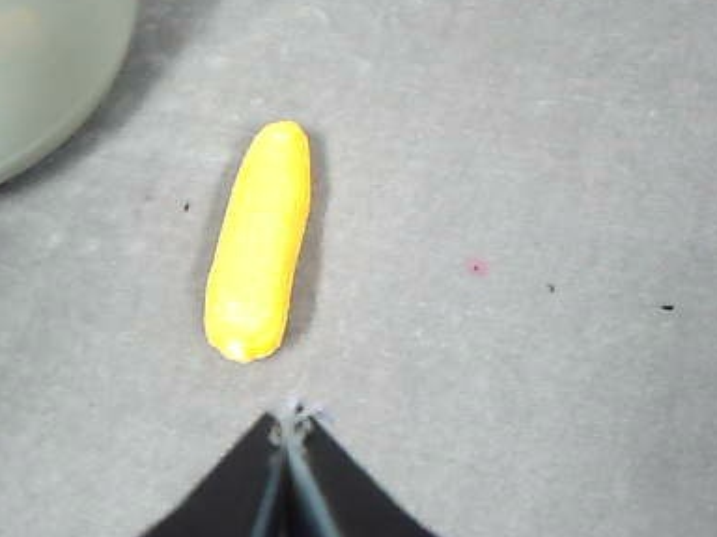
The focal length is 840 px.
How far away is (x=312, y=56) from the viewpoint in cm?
49.1

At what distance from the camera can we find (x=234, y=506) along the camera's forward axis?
0.096m

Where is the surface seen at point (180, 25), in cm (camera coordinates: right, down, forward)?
(-10.9, -15.0, 51.0)

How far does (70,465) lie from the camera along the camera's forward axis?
398 mm

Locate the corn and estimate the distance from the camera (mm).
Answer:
(258, 241), 403 mm

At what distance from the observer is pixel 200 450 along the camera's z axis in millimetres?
398

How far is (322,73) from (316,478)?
0.407 meters

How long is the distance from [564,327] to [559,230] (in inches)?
2.06

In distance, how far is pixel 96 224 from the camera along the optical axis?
1.491ft

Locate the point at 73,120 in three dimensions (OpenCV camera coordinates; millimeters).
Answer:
(-155, -81, 450)

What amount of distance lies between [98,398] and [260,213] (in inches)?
4.84

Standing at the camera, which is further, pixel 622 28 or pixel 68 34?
pixel 622 28

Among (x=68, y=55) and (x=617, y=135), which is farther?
(x=617, y=135)

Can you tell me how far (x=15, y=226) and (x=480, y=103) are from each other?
266mm

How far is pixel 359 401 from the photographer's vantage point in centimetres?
40.2

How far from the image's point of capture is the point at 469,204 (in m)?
0.442

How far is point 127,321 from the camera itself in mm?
428

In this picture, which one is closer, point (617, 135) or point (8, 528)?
point (8, 528)
